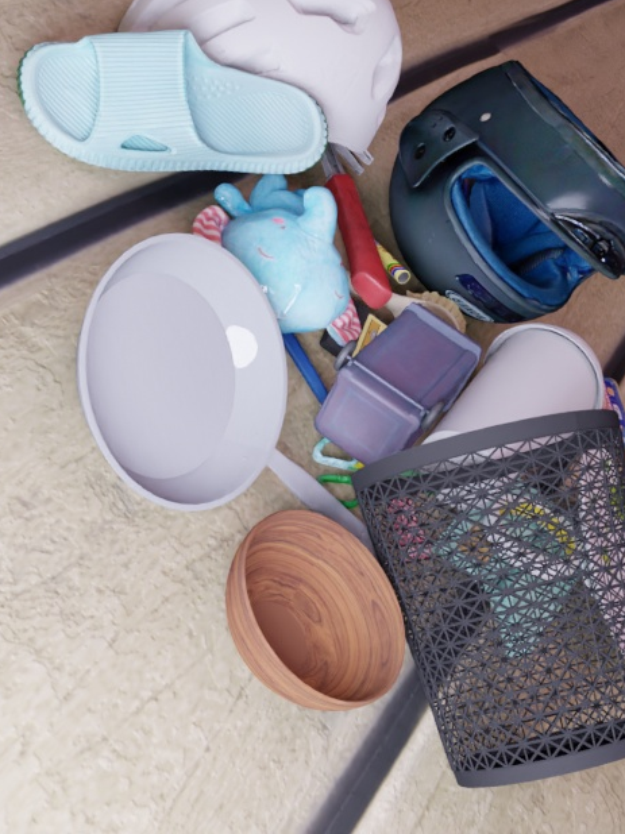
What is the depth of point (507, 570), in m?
1.125
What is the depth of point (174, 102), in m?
1.026
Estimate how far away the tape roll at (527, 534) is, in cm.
113.1
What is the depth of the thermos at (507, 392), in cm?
120.3
